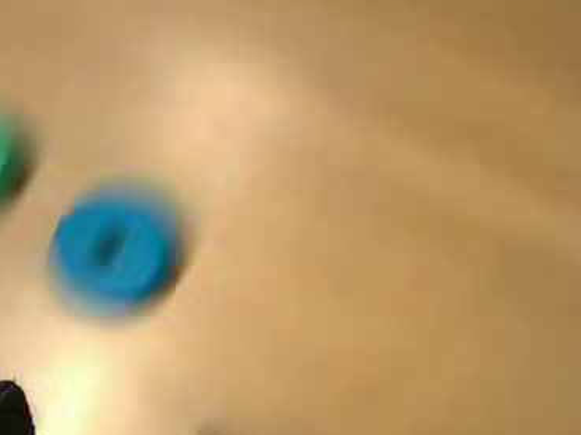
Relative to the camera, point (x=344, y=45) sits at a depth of 14.9 inches.
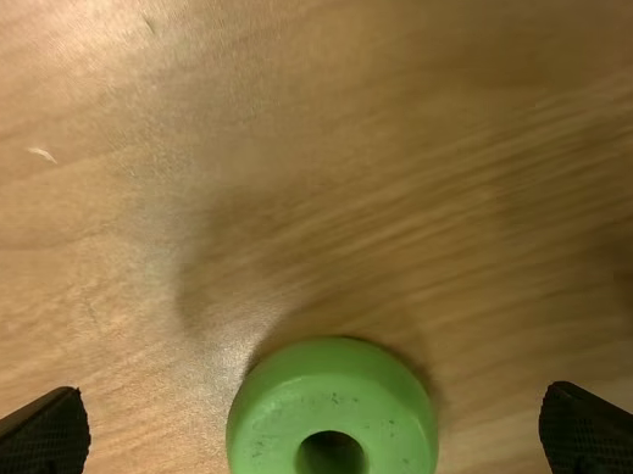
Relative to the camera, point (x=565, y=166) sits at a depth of 4.5 inches.
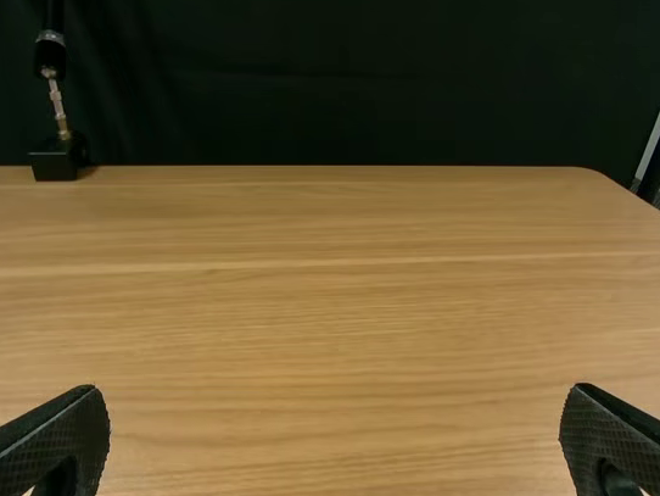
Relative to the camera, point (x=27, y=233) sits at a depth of 17.4 inches.
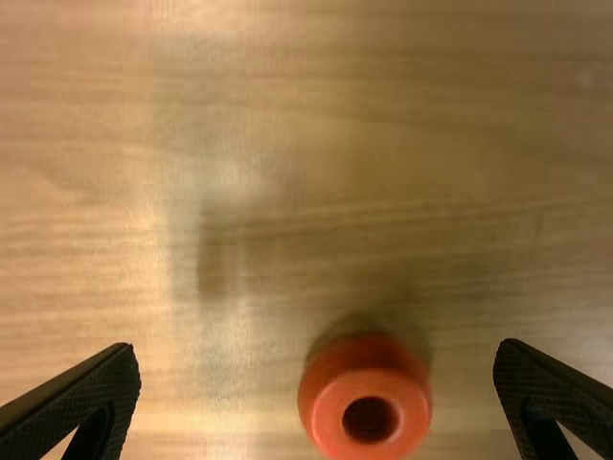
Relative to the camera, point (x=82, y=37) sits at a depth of 4.1 inches.
